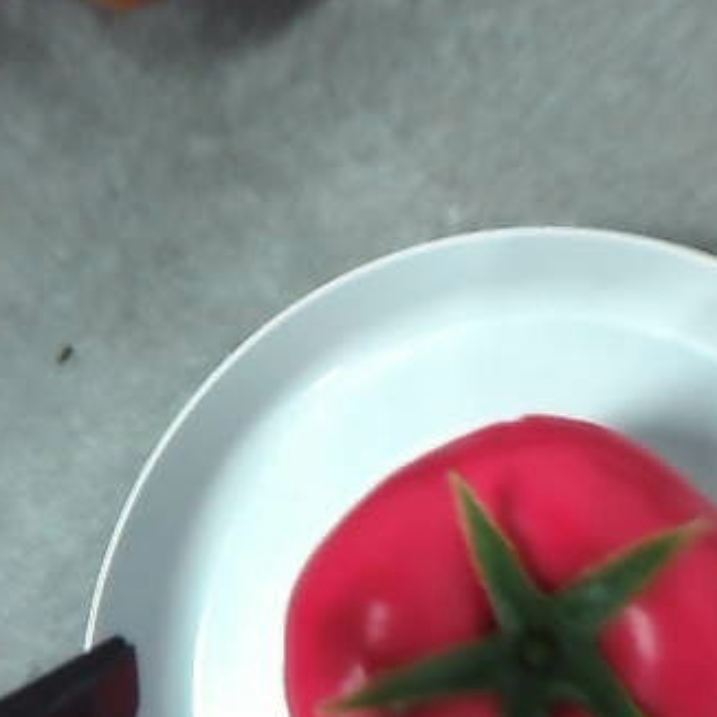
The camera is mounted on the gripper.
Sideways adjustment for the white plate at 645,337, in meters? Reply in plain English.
I need to move sideways to line up with the white plate at 645,337, and the move is 0.033 meters right.

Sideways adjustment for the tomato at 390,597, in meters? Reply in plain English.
I need to move sideways to line up with the tomato at 390,597, and the move is 0.015 meters left.

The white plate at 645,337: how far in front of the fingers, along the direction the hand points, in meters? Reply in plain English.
For the fingertips to be even with the white plate at 645,337, the arm must advance 0.098 meters.

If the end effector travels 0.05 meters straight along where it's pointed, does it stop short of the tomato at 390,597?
no

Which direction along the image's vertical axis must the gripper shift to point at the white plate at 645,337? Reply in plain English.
Seen from the hand camera, aiming at the white plate at 645,337 calls for a shift up.

